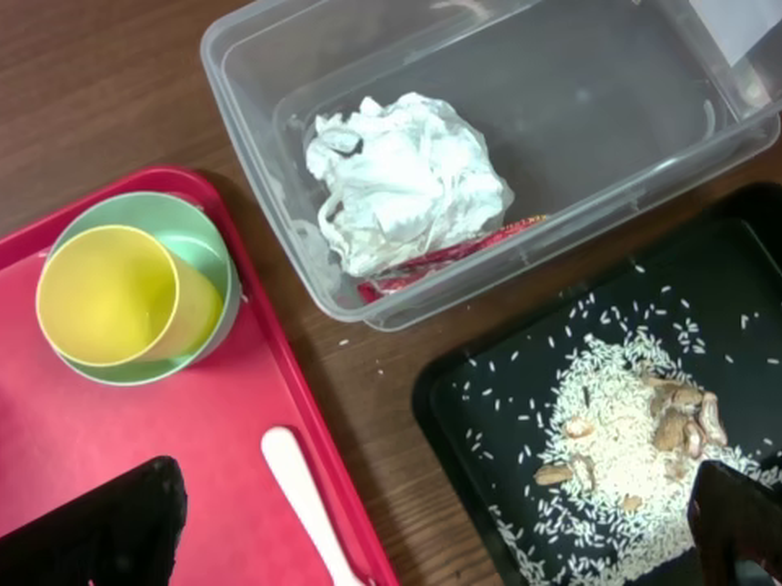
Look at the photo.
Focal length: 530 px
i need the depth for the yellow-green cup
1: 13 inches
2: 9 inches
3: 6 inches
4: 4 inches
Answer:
1
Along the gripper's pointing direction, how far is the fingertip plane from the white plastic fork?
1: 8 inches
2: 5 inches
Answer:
1
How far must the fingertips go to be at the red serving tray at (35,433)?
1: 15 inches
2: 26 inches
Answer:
1
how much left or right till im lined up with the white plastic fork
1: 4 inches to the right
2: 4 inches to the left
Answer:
2
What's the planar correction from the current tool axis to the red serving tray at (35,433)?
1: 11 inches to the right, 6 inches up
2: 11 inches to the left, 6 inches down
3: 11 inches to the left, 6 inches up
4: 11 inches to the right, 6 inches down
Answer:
2
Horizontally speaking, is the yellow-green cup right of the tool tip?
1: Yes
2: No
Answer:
2
